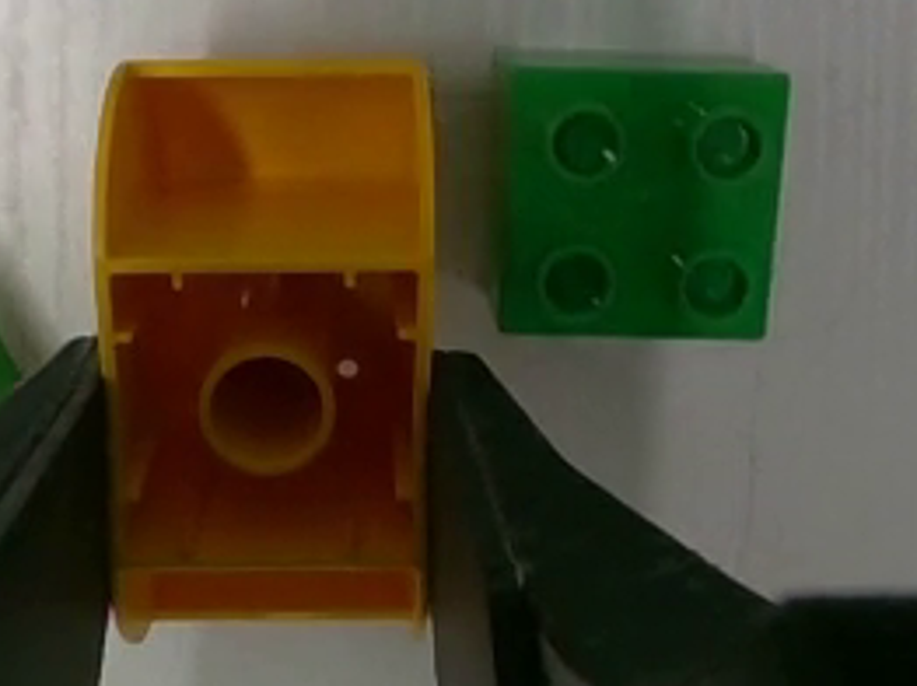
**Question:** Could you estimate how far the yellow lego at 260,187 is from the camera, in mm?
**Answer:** about 138 mm

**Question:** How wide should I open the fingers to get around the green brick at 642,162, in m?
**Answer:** about 0.031 m

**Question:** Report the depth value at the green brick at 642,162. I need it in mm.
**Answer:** about 154 mm

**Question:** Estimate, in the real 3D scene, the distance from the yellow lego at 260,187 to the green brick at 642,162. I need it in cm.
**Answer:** about 4.5 cm

